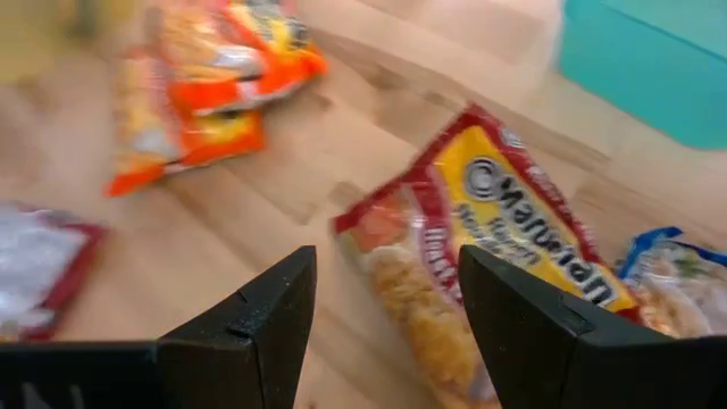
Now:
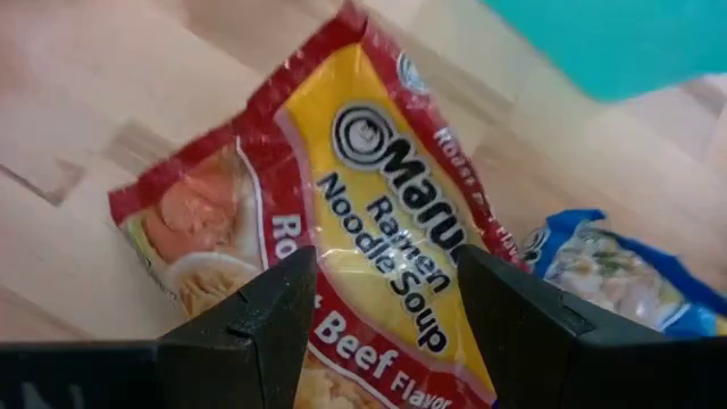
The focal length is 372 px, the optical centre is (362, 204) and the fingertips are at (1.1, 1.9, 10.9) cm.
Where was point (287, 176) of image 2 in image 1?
[435, 205]
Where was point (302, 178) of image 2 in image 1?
[445, 206]
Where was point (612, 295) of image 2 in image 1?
[693, 294]
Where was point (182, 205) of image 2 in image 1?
[373, 223]
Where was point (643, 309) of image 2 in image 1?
[725, 307]
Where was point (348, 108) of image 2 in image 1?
[472, 161]
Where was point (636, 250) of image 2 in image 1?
[723, 263]
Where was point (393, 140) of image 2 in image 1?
[502, 178]
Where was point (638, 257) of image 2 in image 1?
[723, 267]
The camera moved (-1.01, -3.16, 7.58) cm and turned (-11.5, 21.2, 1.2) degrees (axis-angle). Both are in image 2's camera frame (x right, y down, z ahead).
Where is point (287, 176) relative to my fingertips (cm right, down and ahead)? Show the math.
In image 1: (435, 205)
Lens distortion: small
With the camera's turn undone = (435, 205) rotated by (11.5, -21.2, -1.2) degrees = (295, 129)
Disparity in y = 129 − 176 = -47 px
Pixels from centre = 129 − 204 = -75 px
Depth = (focal length × move down − pixels from centre × move ahead) / disparity = (372 × (-3.16) − (-75) × 7.58) / (-47) = (-1175.52 − (-568.5)) / (-47) = -607.02 / (-47) = 12.9 cm
Right of the camera = (x − centre x) × depth / focal length = (287 − 362) × 12.9 / 372 = -2.6 cm
Down from the camera = (y − centre y) × depth / focal length = (176 − 204) × 12.9 / 372 = -1.0 cm
From the fingertips = (right, down, depth) − fingertips = (-2.6, -1.0, 12.9) − (1.1, 1.9, 10.9) = (-3.7, -2.9, 2.0) cm
Between the fingers? no
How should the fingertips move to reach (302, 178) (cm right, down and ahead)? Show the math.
In image 1: (445, 206)
Lens distortion: small
With the camera's turn undone = (445, 206) rotated by (11.5, -21.2, -1.2) degrees = (305, 130)
Disparity in y = 130 − 178 = -48 px
Pixels from centre = 130 − 204 = -74 px
Depth = (focal length × move down − pixels from centre × move ahead) / disparity = (372 × (-3.16) − (-74) × 7.58) / (-48) = (-1175.52 − (-560.92)) / (-48) = -614.6 / (-48) = 12.8 cm
Right of the camera = (x − centre x) × depth / focal length = (302 − 362) × 12.8 / 372 = -2.1 cm
Down from the camera = (y − centre y) × depth / focal length = (178 − 204) × 12.8 / 372 = -0.9 cm
From the fingertips = (right, down, depth) − fingertips = (-2.1, -0.9, 12.8) − (1.1, 1.9, 10.9) = (-3.2, -2.8, 1.9) cm
Between the fingers? no
